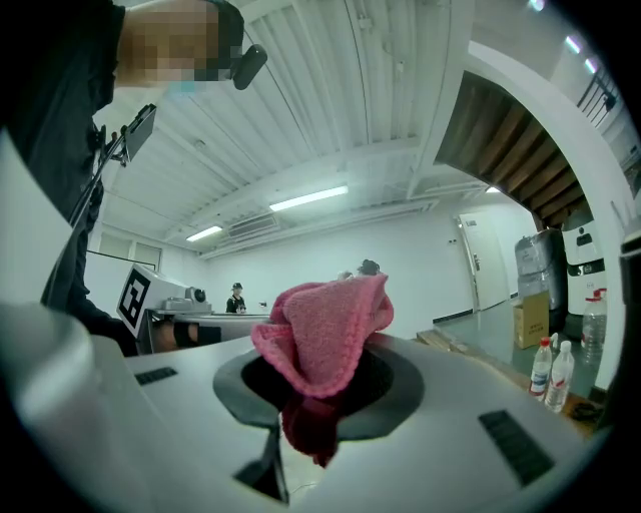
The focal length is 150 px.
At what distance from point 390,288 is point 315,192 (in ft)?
7.30

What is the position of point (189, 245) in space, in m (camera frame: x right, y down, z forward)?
(-3.742, -0.251, 3.611)

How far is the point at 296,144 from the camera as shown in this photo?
1630mm

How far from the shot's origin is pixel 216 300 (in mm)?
3948

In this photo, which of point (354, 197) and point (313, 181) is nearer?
point (313, 181)

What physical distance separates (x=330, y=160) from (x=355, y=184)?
0.79m

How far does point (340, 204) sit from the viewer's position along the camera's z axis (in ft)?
10.02

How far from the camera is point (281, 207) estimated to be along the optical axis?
230.8 centimetres

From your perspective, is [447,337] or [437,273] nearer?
[447,337]

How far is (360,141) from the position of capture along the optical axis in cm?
163.9

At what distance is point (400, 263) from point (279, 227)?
8.734 feet

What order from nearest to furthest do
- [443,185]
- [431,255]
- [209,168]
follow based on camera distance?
[209,168] → [443,185] → [431,255]

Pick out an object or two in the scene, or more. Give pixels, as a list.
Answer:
- pink cloth (326, 337)

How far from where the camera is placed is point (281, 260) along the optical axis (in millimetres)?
3570

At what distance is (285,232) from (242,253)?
62.81 inches

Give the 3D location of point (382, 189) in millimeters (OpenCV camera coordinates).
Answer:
(1187, -1216, 2593)

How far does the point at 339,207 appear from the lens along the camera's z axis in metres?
3.16

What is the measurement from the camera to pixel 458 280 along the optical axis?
7.905ft
